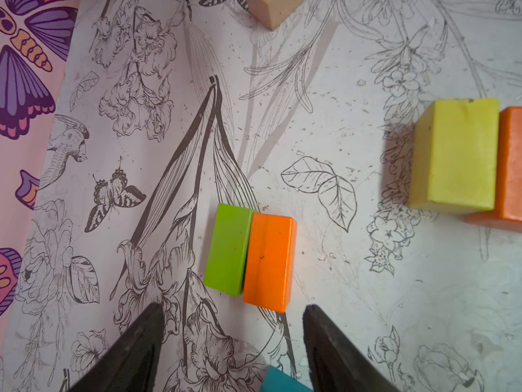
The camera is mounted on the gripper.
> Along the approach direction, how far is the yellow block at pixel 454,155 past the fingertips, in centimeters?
5.8 centimeters
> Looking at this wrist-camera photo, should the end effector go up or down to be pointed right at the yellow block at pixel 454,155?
Up
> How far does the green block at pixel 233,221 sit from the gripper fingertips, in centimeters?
8.0 centimeters
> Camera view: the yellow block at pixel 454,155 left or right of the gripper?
Right
